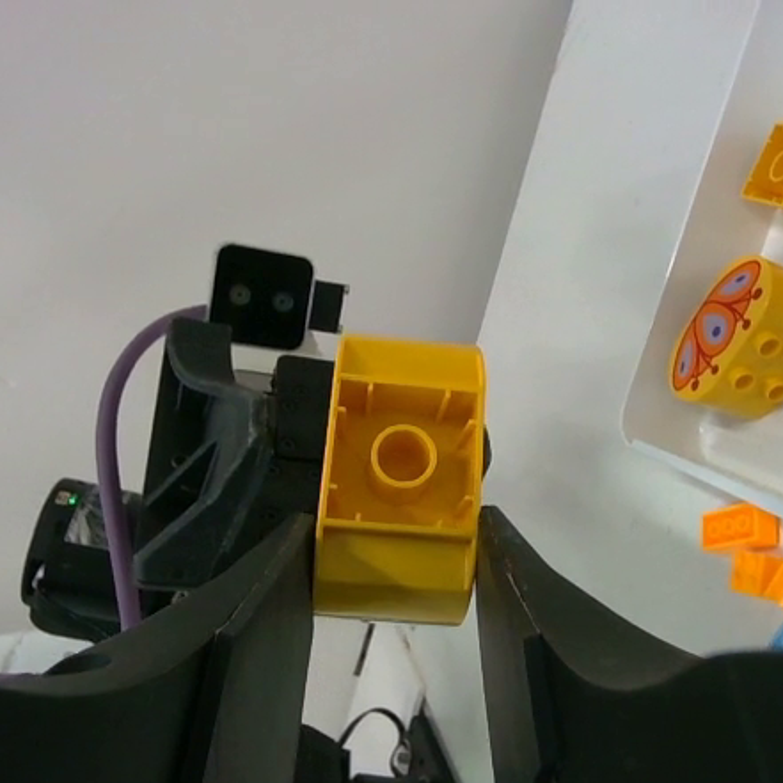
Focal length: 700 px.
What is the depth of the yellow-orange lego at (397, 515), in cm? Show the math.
Real size: about 5.9 cm
Endpoints: (390, 618), (411, 341)
Apparent size = sqrt((411 - 390)^2 + (618 - 341)^2) = 278 px
Distance = focal length * real size / apparent size = 700 * 5.9 / 278 = 14.9 cm
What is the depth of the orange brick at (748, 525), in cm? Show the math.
Real size: about 3.1 cm
Endpoints: (702, 529), (778, 524)
Apparent size = sqrt((778 - 702)^2 + (529 - 524)^2) = 76 px
Distance = focal length * real size / apparent size = 700 * 3.1 / 76 = 28.6 cm
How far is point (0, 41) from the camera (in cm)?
60.9
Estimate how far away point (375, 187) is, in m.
0.708
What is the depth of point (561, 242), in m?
0.542
